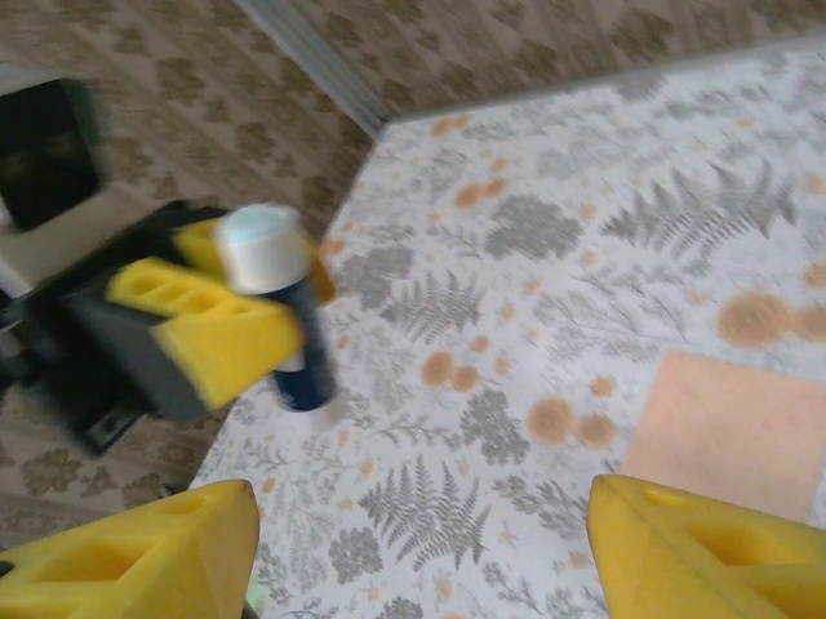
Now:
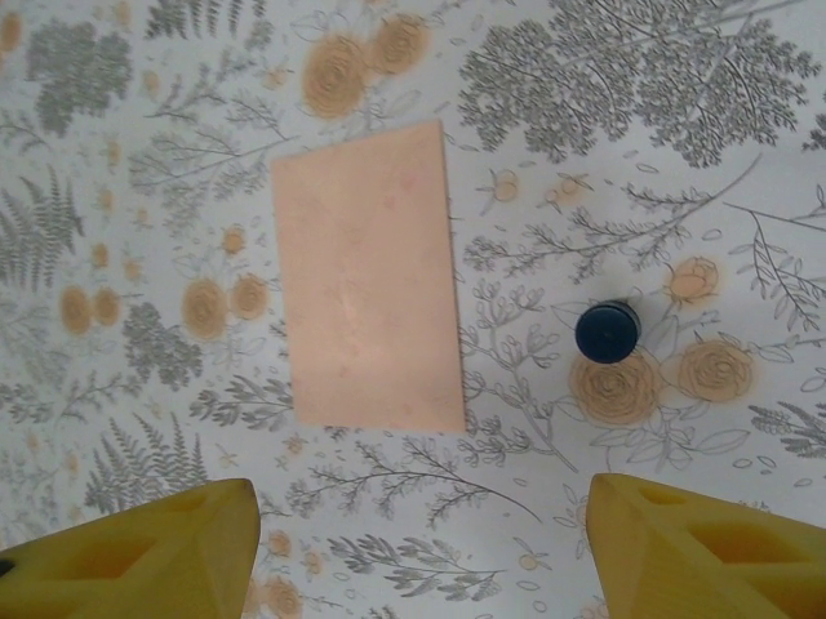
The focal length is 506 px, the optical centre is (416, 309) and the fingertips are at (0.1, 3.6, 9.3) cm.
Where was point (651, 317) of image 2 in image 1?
out of view
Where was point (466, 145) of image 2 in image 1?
out of view
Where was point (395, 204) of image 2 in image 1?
[773, 429]
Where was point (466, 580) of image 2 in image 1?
out of view
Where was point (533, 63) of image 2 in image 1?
out of view
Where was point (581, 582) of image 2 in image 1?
out of view
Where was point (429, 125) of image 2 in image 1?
out of view
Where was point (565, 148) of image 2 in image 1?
out of view
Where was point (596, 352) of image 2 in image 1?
out of view
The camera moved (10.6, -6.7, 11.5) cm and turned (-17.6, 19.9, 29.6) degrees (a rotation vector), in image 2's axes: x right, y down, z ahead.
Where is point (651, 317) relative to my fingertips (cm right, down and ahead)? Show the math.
Same point in image 1: out of view, so can't triangulate
Estimated depth ≈ 22.1 cm
Right of the camera = (x − centre x) × depth ÷ focal length = (651 − 416) × 22.1 ÷ 506 = 10.3 cm
Down from the camera = (y − centre y) × depth ÷ focal length = (317 − 309) × 22.1 ÷ 506 = 0.3 cm
From the fingertips = (right, down, depth) − fingertips = (10.3, 0.3, 22.1) − (0.1, 3.6, 9.3) = (10.2, -3.3, 12.8) cm
Would the fingertips close on that exact spot? no
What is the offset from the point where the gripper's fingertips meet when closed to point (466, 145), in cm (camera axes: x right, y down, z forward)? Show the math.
Same point in image 1: out of view, so can't triangulate
Estimated depth ≈ 25.1 cm
Right of the camera = (x − centre x) × depth ÷ focal length = (466 − 416) × 25.1 ÷ 506 = 2.5 cm
Down from the camera = (y − centre y) × depth ÷ focal length = (145 − 309) × 25.1 ÷ 506 = -8.1 cm
From the fingertips = (right, down, depth) − fingertips = (2.5, -8.1, 25.1) − (0.1, 3.6, 9.3) = (2.4, -11.7, 15.8) cm
Would the fingertips close on that exact spot? no
